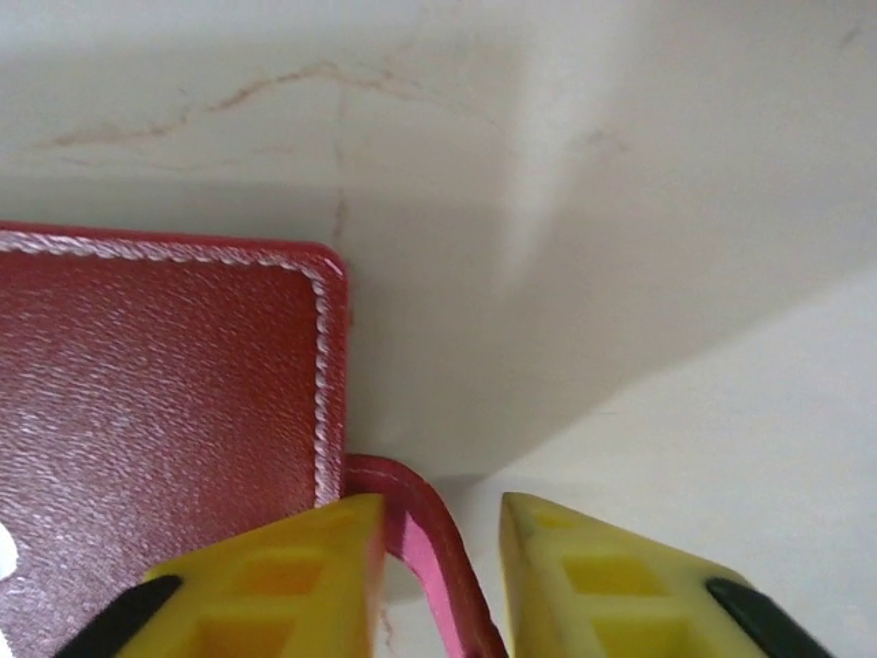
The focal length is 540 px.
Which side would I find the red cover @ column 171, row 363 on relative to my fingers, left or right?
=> Left.
